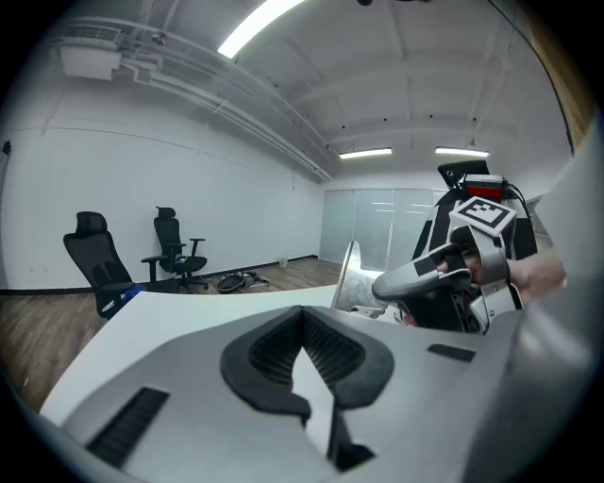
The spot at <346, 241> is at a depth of 429.7cm.
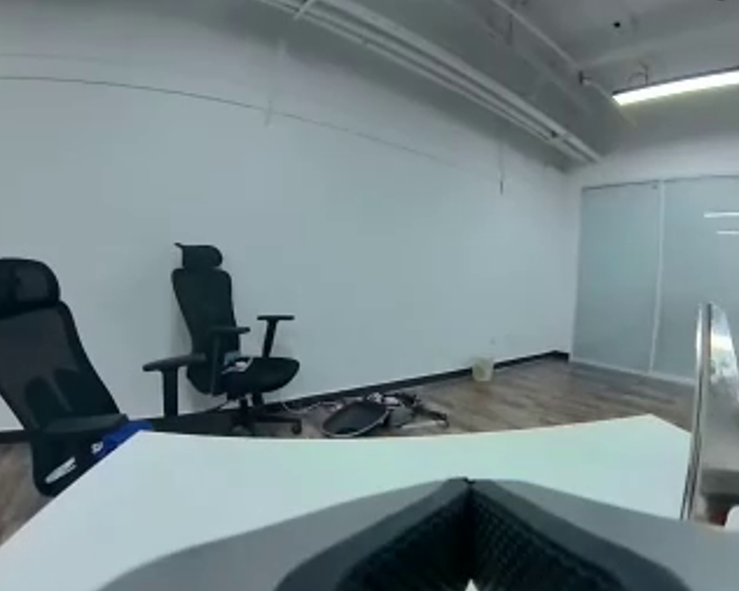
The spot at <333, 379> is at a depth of 274.0cm.
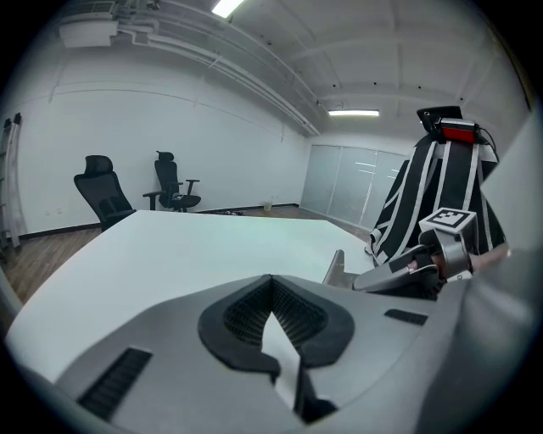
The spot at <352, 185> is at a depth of 346.2cm.
